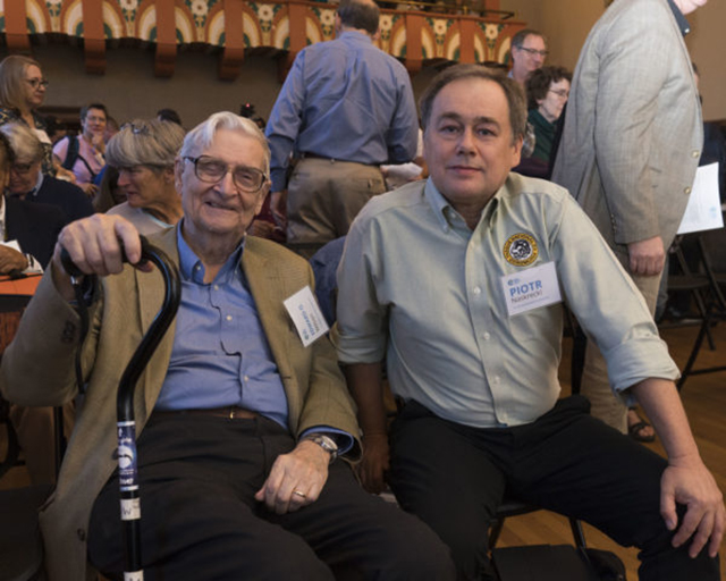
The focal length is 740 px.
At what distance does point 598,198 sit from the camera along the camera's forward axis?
2.34m

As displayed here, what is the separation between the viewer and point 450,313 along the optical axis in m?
1.67

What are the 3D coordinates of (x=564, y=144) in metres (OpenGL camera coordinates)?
(0.66, 0.48, -2.42)

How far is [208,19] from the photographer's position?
11.0 metres

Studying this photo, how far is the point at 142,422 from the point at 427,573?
24.3 inches

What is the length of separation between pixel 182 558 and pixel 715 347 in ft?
15.5

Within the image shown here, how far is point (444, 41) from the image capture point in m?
12.2

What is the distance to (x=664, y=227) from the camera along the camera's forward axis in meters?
2.31

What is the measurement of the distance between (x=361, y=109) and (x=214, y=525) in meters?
2.69

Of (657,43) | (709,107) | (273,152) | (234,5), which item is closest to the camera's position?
(657,43)

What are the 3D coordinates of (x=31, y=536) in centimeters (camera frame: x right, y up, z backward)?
(-62, -46, -137)

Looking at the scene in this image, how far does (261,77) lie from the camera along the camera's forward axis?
12109 mm

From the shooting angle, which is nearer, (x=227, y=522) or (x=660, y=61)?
(x=227, y=522)

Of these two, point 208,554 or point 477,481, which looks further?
point 477,481

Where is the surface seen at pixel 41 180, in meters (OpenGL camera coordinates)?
(-1.44, 0.49, -3.30)

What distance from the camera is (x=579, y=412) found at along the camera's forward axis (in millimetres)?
1729

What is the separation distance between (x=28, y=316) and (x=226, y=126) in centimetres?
64

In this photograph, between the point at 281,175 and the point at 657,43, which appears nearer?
the point at 657,43

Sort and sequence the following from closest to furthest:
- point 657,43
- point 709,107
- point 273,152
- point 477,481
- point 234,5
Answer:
point 477,481, point 657,43, point 273,152, point 709,107, point 234,5

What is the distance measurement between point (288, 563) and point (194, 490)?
23 cm

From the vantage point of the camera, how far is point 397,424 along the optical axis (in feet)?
5.76

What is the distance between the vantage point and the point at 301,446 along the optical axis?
1514mm

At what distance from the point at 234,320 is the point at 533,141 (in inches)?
102
